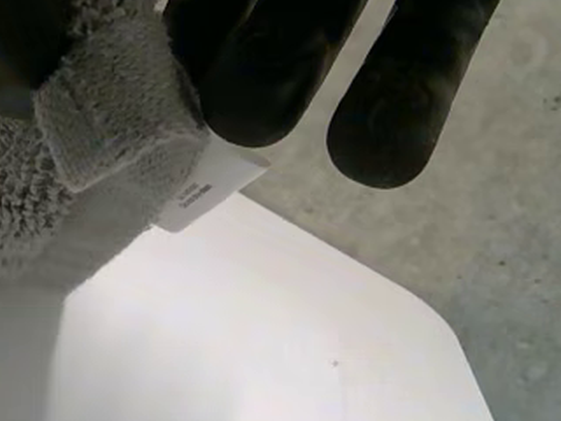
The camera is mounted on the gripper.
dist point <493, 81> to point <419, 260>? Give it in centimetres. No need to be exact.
17 centimetres
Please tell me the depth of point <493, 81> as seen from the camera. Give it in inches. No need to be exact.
24 inches
